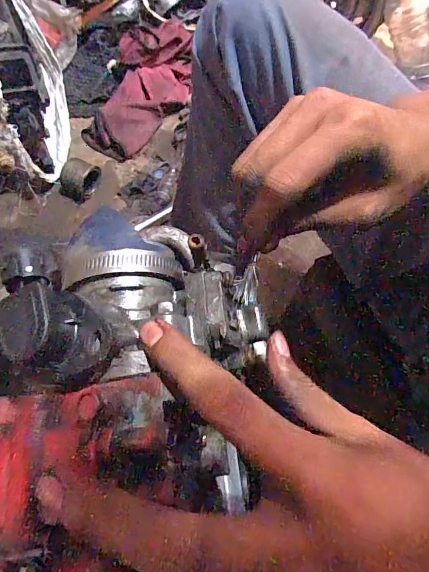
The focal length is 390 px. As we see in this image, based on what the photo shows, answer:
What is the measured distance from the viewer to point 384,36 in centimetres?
98.3

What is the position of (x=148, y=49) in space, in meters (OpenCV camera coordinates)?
(-0.159, -0.568, 0.873)

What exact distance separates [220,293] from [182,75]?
935 millimetres

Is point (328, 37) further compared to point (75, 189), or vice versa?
point (75, 189)

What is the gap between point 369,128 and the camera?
7.11 inches

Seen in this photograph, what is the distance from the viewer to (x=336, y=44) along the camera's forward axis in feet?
1.22

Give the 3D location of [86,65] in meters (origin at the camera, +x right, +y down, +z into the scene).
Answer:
(-0.321, -0.554, 0.907)

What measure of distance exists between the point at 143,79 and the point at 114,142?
168mm

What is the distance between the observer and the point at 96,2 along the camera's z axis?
0.95 metres

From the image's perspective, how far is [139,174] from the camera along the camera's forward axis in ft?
2.82

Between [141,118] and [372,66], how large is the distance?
63.2cm

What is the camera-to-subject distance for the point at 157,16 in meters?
1.03

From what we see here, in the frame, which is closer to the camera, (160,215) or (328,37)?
(328,37)

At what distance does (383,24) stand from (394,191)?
3.299 feet

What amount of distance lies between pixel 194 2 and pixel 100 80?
1.239ft

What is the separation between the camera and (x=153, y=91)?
2.898 ft

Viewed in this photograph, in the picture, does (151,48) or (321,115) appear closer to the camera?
(321,115)

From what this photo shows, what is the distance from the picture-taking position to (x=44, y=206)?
800mm

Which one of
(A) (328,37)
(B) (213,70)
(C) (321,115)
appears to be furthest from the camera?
(B) (213,70)

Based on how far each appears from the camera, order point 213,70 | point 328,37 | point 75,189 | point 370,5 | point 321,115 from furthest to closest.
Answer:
1. point 370,5
2. point 75,189
3. point 213,70
4. point 328,37
5. point 321,115

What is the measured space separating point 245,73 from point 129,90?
57.5cm

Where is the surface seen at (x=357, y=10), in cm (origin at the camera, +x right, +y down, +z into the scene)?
(34.0, -66.0, 89.2)

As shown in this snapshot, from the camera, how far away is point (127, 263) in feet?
0.67
